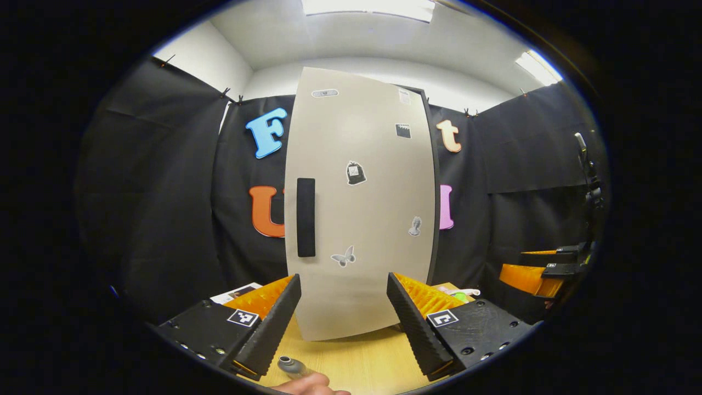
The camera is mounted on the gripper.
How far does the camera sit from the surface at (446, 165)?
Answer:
approx. 94.5 centimeters
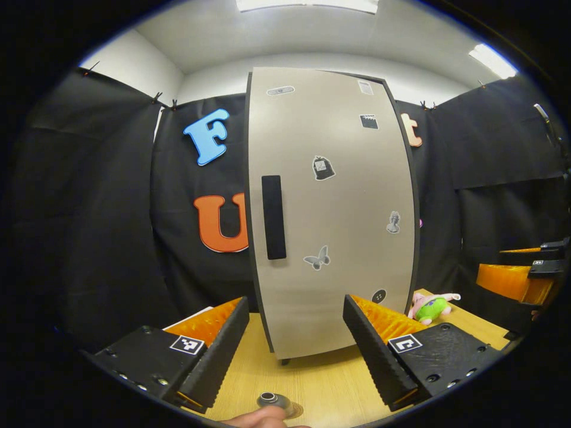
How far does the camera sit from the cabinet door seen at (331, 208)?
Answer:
approx. 33.9 centimeters
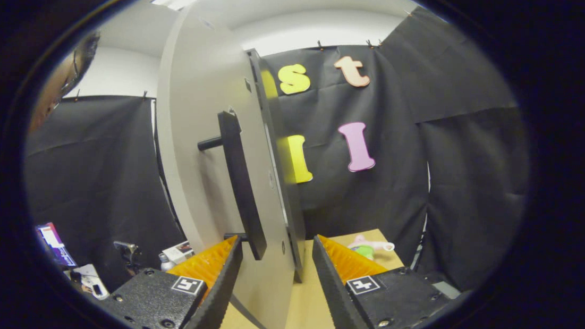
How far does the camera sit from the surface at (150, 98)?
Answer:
approx. 88.7 centimeters
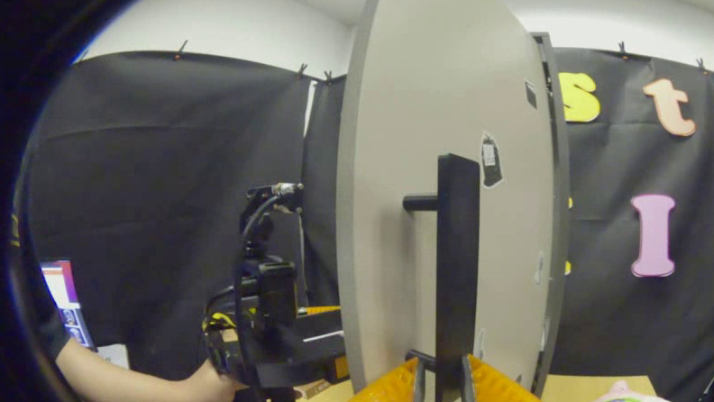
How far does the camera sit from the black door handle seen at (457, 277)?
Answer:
approx. 11.4 centimeters
